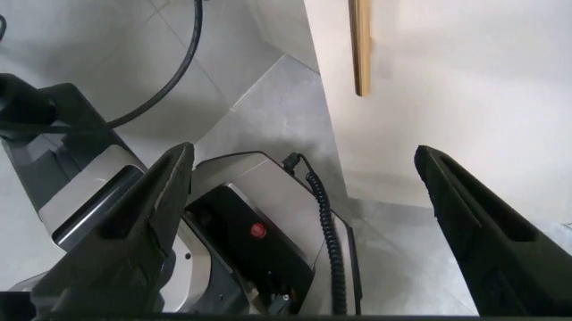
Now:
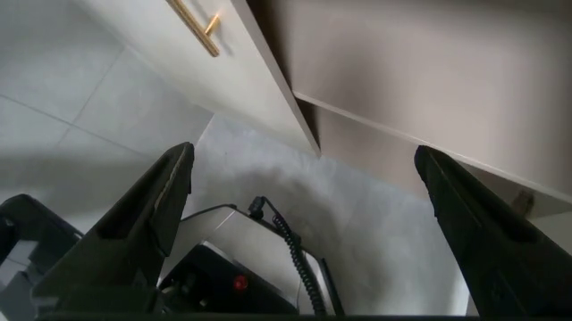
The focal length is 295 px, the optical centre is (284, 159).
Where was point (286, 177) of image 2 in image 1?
[320, 153]
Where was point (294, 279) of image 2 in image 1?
[315, 243]
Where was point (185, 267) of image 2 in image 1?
[203, 204]
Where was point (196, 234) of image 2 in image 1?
[221, 174]
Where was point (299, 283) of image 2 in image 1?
[320, 248]
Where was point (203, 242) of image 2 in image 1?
[228, 183]
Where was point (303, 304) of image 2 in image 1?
[320, 269]
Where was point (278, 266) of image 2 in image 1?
[301, 226]
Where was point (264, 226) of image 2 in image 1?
[296, 180]
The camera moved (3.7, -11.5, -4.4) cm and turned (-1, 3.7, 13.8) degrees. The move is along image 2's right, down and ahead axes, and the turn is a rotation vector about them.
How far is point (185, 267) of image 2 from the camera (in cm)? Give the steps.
In image 1: (203, 204)
Lens distortion: small
Corrected for the turn = (203, 204) rotated by (1, -3.7, -13.8) degrees = (195, 220)
Parallax in y = 220 - 267 = -47 px
Pixels from centre = 220 - 159 = 61 px
Depth = (focal length × move down - pixels from centre × move ahead) / parallax = (295 × (-11.5) - 61 × (-4.4)) / (-47) = (-3392.5 - (-268.4)) / (-47) = -3124.1 / (-47) = 66.5 cm
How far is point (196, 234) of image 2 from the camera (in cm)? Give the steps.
In image 1: (221, 174)
Lens distortion: small
Corrected for the turn = (221, 174) rotated by (1, -3.7, -13.8) degrees = (206, 186)
Parallax in y = 186 - 234 = -48 px
Pixels from centre = 186 - 159 = 27 px
Depth = (focal length × move down - pixels from centre × move ahead) / parallax = (295 × (-11.5) - 27 × (-4.4)) / (-48) = (-3392.5 - (-118.8)) / (-48) = -3273.7 / (-48) = 68.2 cm
